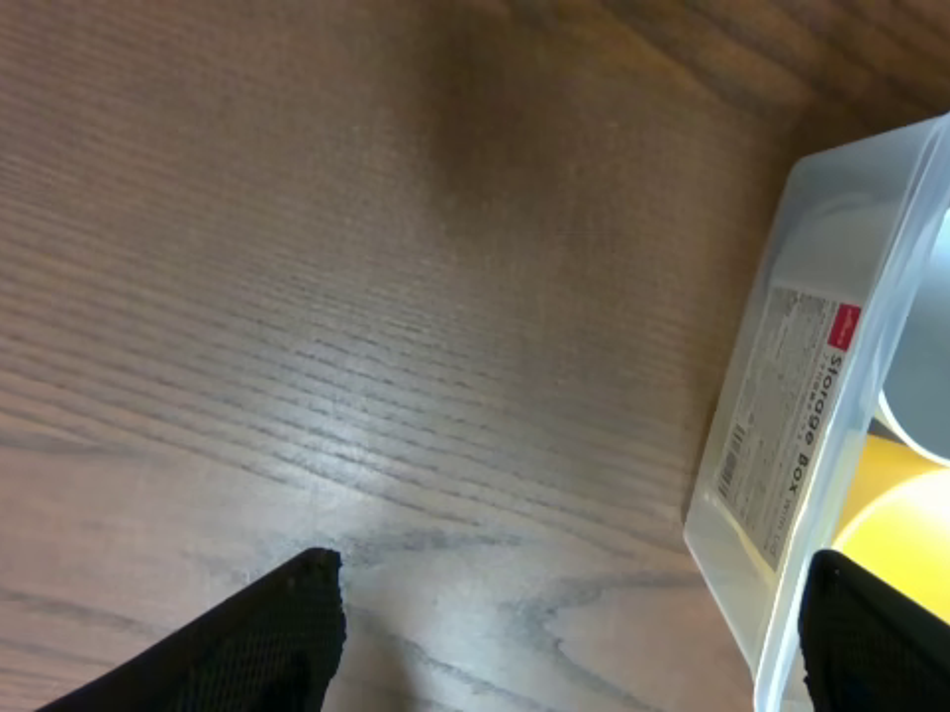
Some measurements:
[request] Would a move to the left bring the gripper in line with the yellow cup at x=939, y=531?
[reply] no
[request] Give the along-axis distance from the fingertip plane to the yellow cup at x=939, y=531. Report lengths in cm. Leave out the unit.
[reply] 7.6
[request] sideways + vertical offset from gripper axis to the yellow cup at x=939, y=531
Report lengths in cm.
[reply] right 11.2; down 5.7
